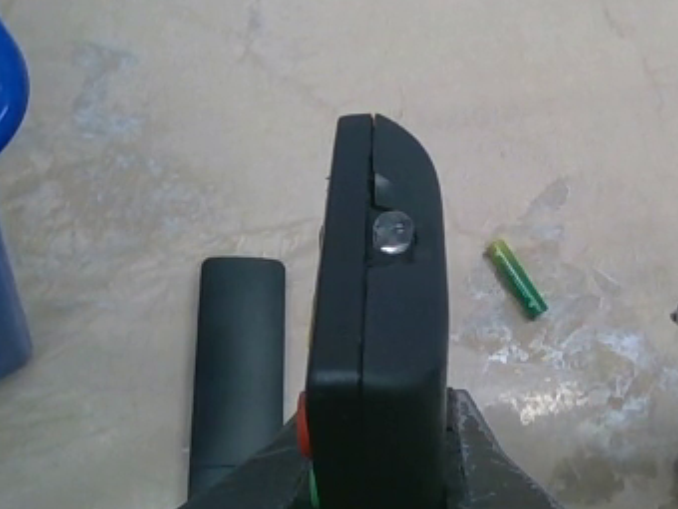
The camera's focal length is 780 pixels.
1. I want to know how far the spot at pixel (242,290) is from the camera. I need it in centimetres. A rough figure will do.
That's 35 centimetres.
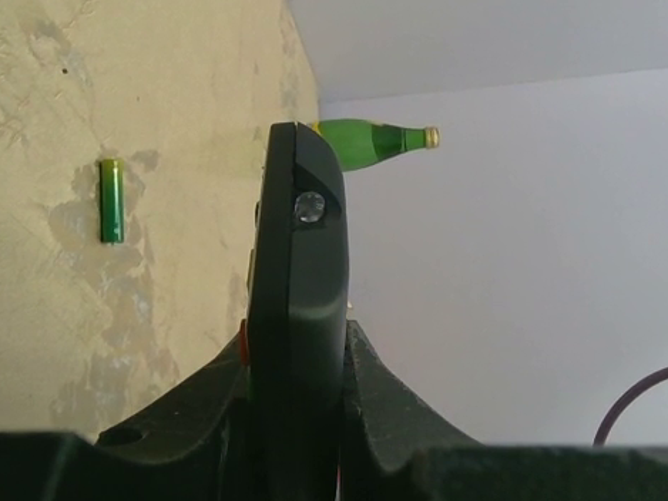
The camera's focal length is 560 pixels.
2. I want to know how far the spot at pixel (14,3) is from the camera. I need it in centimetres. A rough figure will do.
That's 23 centimetres.
